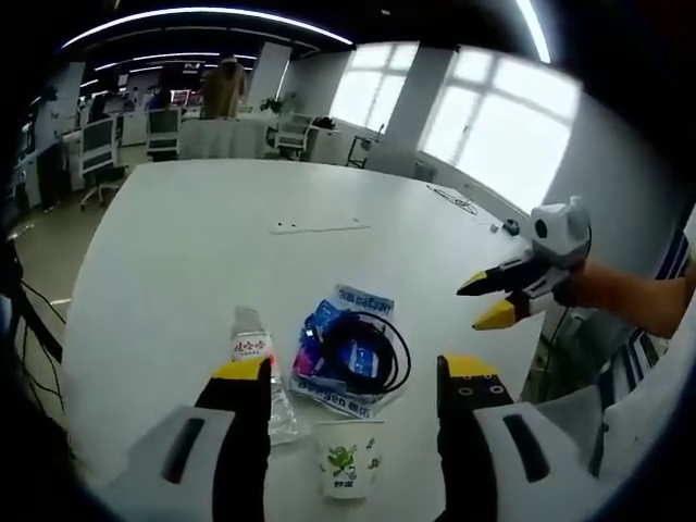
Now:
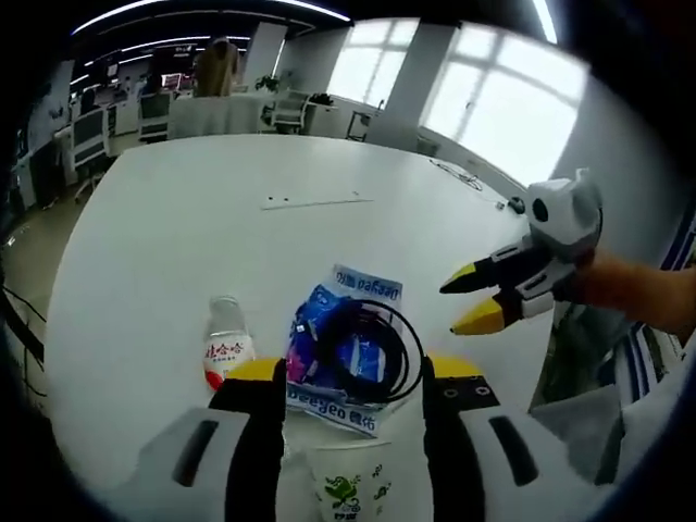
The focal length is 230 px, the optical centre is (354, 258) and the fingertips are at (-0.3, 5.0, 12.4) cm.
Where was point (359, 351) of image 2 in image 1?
[356, 353]
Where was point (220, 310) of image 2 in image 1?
[243, 315]
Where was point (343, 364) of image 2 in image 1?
[344, 362]
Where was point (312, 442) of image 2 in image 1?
[319, 419]
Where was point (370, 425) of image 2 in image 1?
[365, 414]
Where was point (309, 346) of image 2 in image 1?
[316, 347]
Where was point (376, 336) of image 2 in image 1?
[371, 342]
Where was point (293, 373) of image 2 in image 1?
[303, 368]
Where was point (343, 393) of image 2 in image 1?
[343, 384]
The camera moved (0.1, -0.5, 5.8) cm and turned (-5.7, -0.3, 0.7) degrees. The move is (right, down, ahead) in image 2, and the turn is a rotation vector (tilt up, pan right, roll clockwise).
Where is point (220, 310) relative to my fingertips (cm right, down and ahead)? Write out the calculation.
Match in image 1: (243, 315)
Lens distortion: too large to triangulate
Depth ≈ 19.1 cm
Right of the camera ≈ -13.0 cm
Down from the camera ≈ 5.0 cm
Offset = (right, down, depth) − fingertips = (-13.0, 5.0, 19.1) − (-0.3, 5.0, 12.4) = (-12.7, 0.0, 6.7) cm
Between the fingers? no
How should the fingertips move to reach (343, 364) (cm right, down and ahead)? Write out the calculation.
Match in image 1: (344, 362)
Lens distortion: small
Corrected for the turn = (344, 362) rotated by (5.7, 0.3, -0.7) degrees = (347, 336)
Parallax in y = 336 − 364 = -28 px
Pixels from centre = 336 − 258 = 78 px
Depth = (focal length × move down − pixels from centre × move ahead) / parallax = (230 × (-0.5) − 78 × 5.8) / (-28) = (-115 − 452.4) / (-28) = -567.4 / (-28) = 20.3 cm
Right of the camera ≈ -1.0 cm
Down from the camera ≈ 10.2 cm
Offset = (right, down, depth) − fingertips = (-1.0, 10.2, 20.3) − (-0.3, 5.0, 12.4) = (-0.7, 5.2, 7.9) cm
Between the fingers? no
